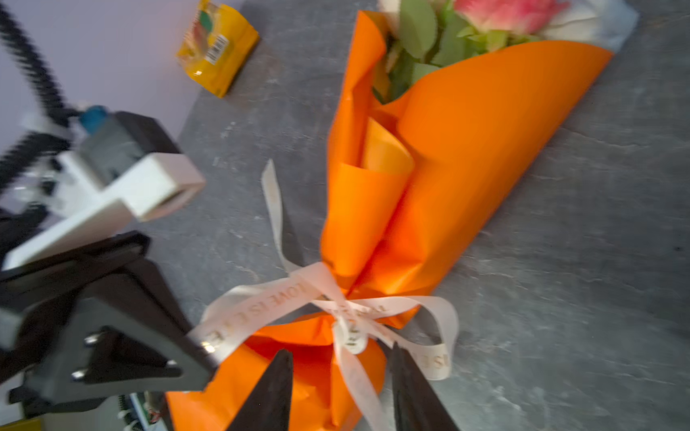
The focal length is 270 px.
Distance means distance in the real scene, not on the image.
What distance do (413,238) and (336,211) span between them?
0.060 m

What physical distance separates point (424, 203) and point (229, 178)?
0.350m

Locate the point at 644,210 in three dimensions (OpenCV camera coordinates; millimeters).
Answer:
(212, -3, 194)

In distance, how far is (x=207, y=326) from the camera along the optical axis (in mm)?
172

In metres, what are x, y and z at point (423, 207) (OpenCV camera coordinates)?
(0.057, -0.006, 0.199)

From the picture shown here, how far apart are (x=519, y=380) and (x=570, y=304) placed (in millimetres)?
65

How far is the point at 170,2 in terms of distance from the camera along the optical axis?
0.499 m

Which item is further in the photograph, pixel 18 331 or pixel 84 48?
pixel 84 48

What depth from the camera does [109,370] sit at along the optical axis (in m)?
0.158

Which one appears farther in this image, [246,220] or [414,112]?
[246,220]

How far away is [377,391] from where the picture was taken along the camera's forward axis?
21.9cm

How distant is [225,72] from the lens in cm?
47.7

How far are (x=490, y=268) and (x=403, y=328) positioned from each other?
9.2 centimetres

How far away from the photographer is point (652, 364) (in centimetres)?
17.7

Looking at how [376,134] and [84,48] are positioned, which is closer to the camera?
[376,134]

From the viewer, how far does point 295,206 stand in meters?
0.356

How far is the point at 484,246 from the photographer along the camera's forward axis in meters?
0.238

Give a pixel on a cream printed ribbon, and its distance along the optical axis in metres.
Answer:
[327, 295], 0.211 metres
